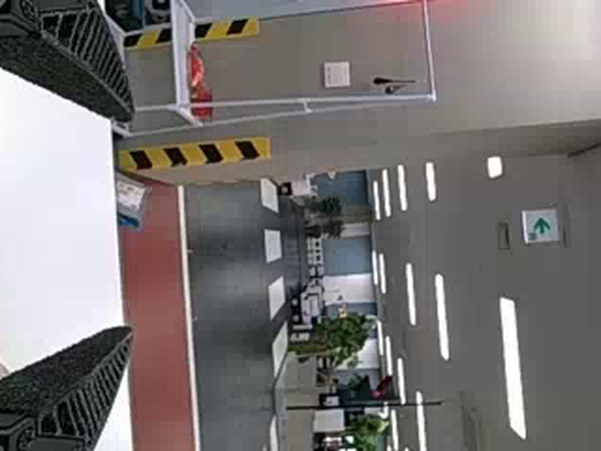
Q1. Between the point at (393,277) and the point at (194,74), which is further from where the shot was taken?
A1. The point at (393,277)

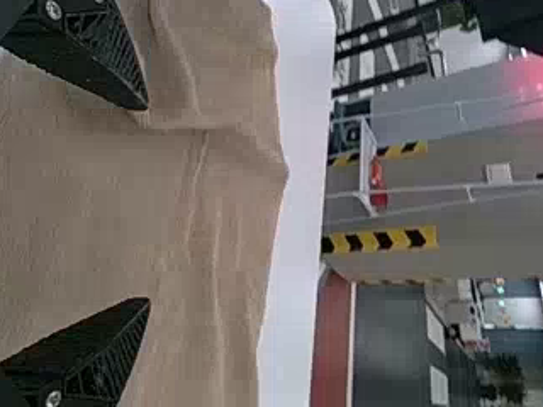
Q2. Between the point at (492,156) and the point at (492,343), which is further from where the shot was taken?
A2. The point at (492,343)

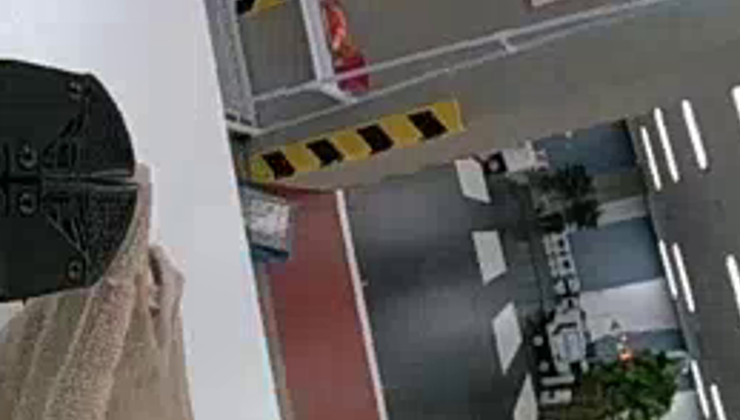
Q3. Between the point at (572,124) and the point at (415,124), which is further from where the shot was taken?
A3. The point at (572,124)

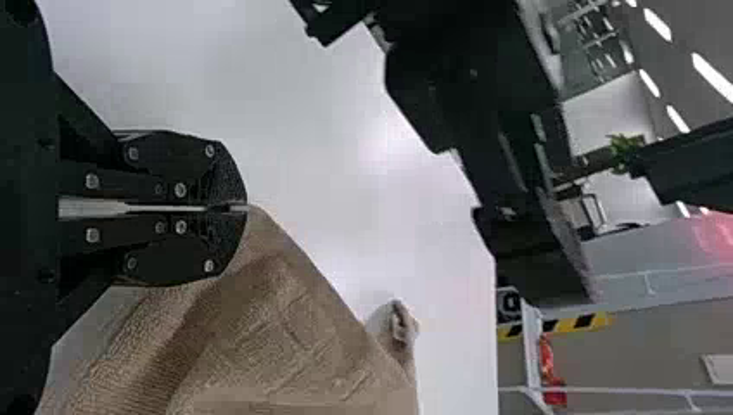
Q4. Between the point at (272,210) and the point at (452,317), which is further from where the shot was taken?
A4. The point at (452,317)

